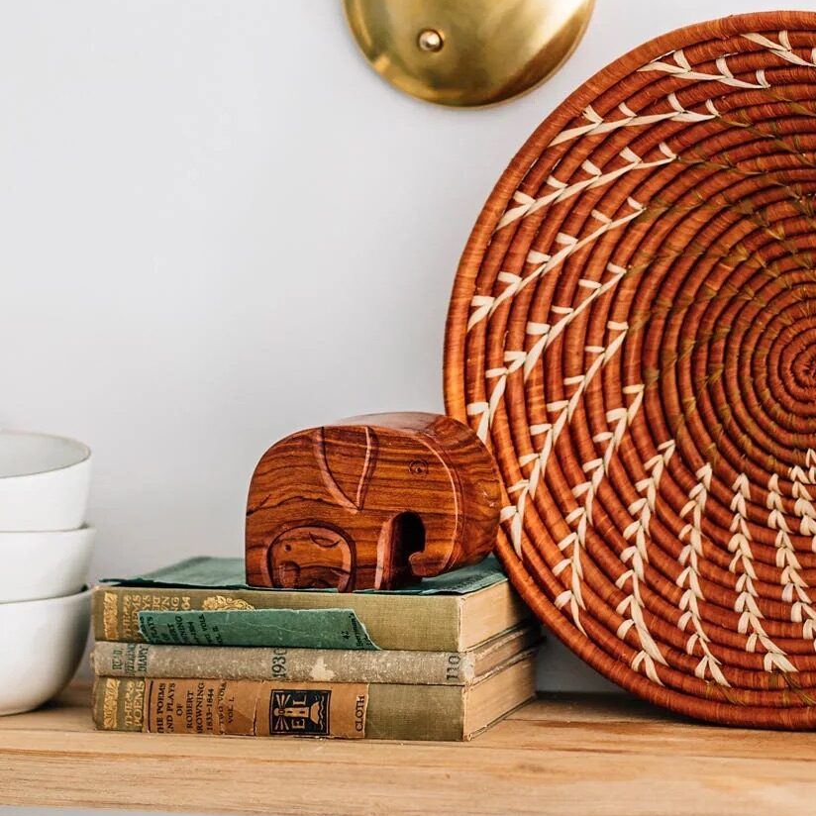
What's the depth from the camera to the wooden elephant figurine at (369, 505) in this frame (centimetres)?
~107.0 cm.
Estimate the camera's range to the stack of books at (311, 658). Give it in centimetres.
~106.2 cm.
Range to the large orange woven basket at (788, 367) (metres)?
~1.121 m.
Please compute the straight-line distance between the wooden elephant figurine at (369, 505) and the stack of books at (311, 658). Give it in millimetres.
~75 mm.
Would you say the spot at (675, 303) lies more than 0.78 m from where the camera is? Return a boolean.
True
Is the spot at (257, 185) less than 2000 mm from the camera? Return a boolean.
True
